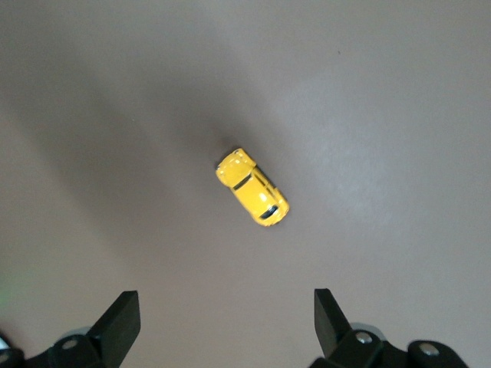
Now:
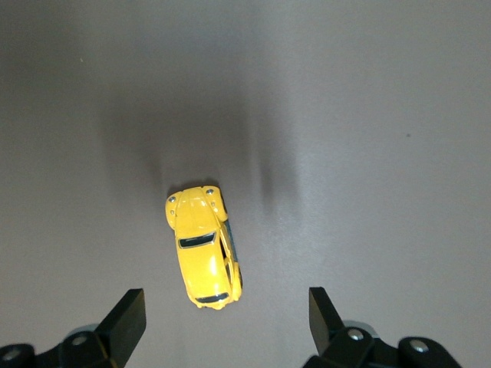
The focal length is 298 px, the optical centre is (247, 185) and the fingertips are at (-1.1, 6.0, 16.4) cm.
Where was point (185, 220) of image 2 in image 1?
[230, 175]
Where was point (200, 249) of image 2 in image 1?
[245, 185]
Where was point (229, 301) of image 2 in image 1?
[281, 212]
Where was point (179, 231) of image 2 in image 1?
[230, 183]
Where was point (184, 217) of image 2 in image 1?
[229, 174]
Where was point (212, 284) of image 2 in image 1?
[263, 203]
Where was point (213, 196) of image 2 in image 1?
[240, 153]
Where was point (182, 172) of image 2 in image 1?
[216, 151]
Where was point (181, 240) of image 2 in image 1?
[233, 187]
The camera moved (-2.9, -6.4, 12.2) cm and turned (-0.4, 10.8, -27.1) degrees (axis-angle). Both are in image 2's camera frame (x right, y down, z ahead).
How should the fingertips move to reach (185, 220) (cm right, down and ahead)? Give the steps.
Same point in image 1: (230, 175)
Lens distortion: small
Corrected for the turn = (230, 175) rotated by (0.4, -10.8, 27.1) degrees = (182, 153)
Shift in y = 153 - 220 = -67 px
Pixels from centre = 153 - 185 = -32 px
Depth = (focal length · move down - pixels from centre · move ahead) / shift = (298 · (-6.4) - (-32) · 12.2) / (-67) = (-1907.2 - (-390.4)) / (-67) = -1516.8 / (-67) = 22.6 cm
Right of the camera = (x - centre x) · depth / focal length = (185 - 247) · 22.6 / 298 = -4.7 cm
Down from the camera = (y - centre y) · depth / focal length = (220 - 185) · 22.6 / 298 = 2.7 cm
Offset = (right, down, depth) - fingertips = (-4.7, 2.7, 22.6) - (-1.1, 6.0, 16.4) = (-3.6, -3.3, 6.2) cm
Is that point where the fingertips would close? no
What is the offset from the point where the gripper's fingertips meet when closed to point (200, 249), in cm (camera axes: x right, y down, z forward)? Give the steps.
Same point in image 1: (245, 185)
Lens distortion: small
Corrected for the turn = (245, 185) rotated by (0.4, -10.8, 27.1) degrees = (191, 169)
Shift in y = 169 - 249 = -80 px
Pixels from centre = 169 - 185 = -16 px
Depth = (focal length · move down - pixels from centre · move ahead) / shift = (298 · (-6.4) - (-16) · 12.2) / (-80) = (-1907.2 - (-195.2)) / (-80) = -1712 / (-80) = 21.4 cm
Right of the camera = (x - centre x) · depth / focal length = (200 - 247) · 21.4 / 298 = -3.4 cm
Down from the camera = (y - centre y) · depth / focal length = (249 - 185) · 21.4 / 298 = 4.6 cm
Offset = (right, down, depth) - fingertips = (-3.4, 4.6, 21.4) - (-1.1, 6.0, 16.4) = (-2.3, -1.4, 5.0) cm
Is that point where the fingertips would close? no
